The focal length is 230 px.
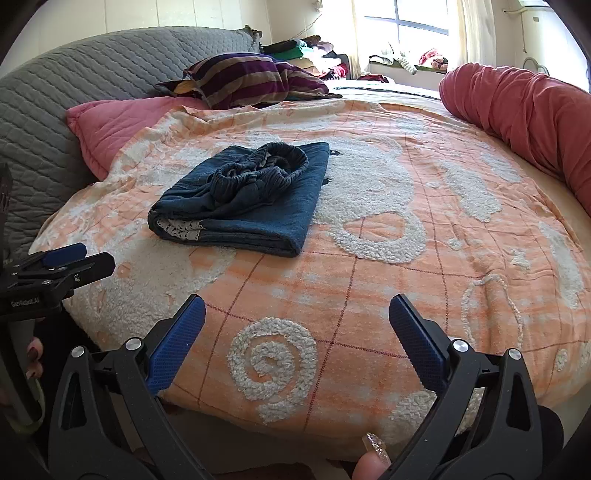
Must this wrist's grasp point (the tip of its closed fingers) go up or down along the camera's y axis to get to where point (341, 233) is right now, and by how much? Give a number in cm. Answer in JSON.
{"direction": "up", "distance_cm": 3.8}

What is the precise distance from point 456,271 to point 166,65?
1208 millimetres

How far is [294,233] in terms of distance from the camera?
192 millimetres

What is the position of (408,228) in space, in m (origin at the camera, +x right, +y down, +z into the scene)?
(0.116, -0.007, 0.211)

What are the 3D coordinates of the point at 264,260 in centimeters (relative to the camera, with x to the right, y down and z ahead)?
(-2.7, 2.2, 19.8)

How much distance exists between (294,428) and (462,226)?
9.90 inches

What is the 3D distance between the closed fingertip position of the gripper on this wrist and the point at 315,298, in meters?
0.038

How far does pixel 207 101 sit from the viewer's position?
648 millimetres

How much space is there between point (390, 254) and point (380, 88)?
1.301 metres

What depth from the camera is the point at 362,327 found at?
140mm

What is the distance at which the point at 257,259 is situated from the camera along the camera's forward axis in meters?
0.201

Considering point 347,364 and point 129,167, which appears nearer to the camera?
point 347,364

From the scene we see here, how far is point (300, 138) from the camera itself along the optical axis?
0.462m

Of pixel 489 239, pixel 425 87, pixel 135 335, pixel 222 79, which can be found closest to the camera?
pixel 135 335

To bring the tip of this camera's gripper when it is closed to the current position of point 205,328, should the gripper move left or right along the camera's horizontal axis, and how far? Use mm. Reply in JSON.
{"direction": "left", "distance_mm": 69}

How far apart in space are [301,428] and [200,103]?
2.900 feet

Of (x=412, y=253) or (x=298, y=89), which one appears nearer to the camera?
(x=412, y=253)

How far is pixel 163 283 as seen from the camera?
191 mm

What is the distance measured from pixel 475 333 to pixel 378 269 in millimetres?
98

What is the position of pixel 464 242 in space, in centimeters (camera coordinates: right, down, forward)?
(17.4, 0.7, 18.6)

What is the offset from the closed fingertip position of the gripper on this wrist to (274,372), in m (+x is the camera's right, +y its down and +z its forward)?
(-0.014, 0.055, 0.002)

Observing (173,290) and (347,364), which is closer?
(347,364)

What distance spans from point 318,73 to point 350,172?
1792 millimetres

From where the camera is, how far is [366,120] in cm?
53.8

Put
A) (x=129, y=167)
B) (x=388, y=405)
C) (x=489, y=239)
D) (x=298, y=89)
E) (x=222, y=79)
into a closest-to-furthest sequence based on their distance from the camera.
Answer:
(x=388, y=405), (x=489, y=239), (x=129, y=167), (x=222, y=79), (x=298, y=89)

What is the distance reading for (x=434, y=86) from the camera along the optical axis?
1.956 metres

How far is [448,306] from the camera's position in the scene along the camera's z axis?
13.9 centimetres
